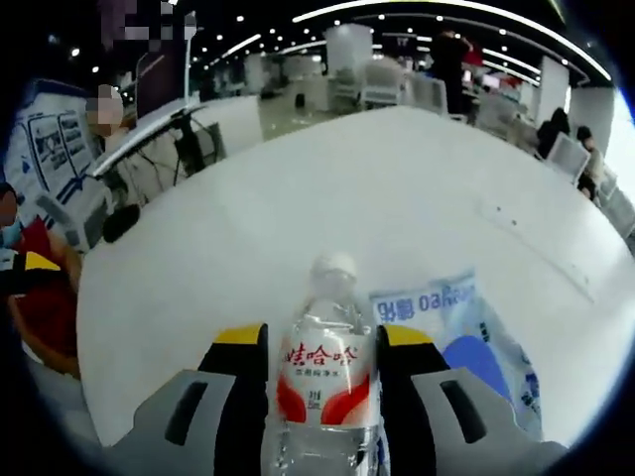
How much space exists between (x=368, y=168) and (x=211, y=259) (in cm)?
25.8

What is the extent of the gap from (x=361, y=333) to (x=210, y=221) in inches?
9.18

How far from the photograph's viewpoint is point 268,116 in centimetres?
364.6

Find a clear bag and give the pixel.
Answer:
[461,332]

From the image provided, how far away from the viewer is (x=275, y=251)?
205mm

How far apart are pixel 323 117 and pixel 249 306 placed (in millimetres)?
3728

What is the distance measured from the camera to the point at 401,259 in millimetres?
187

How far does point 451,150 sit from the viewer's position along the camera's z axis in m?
0.378

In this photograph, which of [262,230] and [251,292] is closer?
[251,292]

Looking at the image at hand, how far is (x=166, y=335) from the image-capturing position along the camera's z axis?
137mm

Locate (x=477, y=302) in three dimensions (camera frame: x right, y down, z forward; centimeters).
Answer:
(12.7, 5.6, 13.0)

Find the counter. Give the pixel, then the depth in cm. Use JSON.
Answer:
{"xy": [417, 188], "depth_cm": 26.9}

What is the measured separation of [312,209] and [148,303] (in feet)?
0.729

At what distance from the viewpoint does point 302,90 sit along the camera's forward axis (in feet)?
12.036

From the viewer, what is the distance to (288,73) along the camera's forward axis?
3.648 metres

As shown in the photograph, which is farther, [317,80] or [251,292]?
[317,80]

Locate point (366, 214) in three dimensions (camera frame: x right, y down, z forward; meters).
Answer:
(0.051, -0.022, 0.234)

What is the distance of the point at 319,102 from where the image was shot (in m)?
3.501

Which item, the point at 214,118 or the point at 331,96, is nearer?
the point at 214,118

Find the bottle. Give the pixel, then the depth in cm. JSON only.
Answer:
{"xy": [322, 372], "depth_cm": 7.9}
